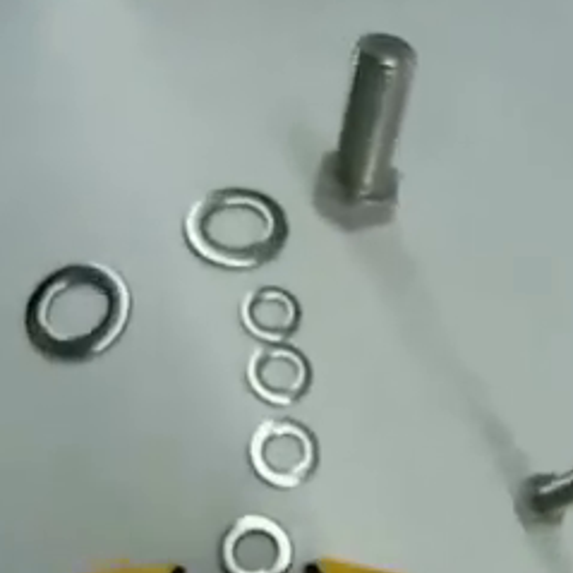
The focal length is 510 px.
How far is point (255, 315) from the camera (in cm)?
16.0
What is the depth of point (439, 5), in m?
0.275
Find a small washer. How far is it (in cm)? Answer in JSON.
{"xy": [250, 526], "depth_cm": 12.9}
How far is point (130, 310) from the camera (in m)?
0.163
